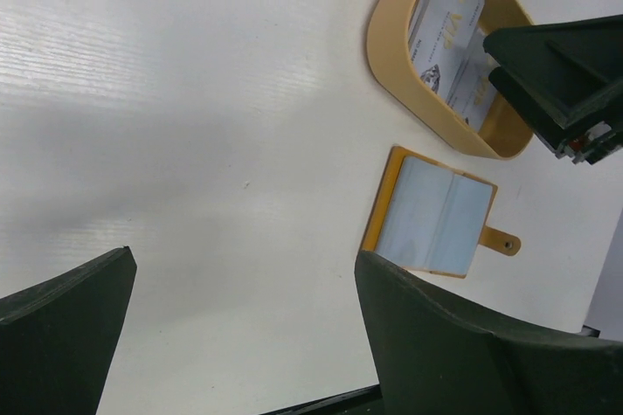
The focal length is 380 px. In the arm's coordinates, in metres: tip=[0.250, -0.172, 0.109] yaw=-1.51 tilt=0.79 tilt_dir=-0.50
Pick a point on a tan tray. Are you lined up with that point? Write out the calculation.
Tan tray: pixel (501, 140)
Spot straight below the gripper: (174, 204)
Gap right in the image ≈ 0.304 m
Gap up in the image ≈ 0.036 m
Image right, in the arm's axes = (cos(yaw), sin(yaw)) = (cos(-1.51), sin(-1.51)) = (0.061, -0.998)
Image up, in the arm's axes = (-sin(yaw), cos(yaw)) = (0.998, 0.061)
Move = gap right · image right + gap up · image up = 0.304 · (0.061, -0.998) + 0.036 · (0.998, 0.061) = (0.054, -0.301) m
New position = tip + move = (0.250, -0.172) + (0.054, -0.301) = (0.304, -0.473) m
Length of the move = √(0.054² + (-0.301)²) = 0.306 m
Lined up (within 0.02 m)? 0.306 ≥ 0.02, so no
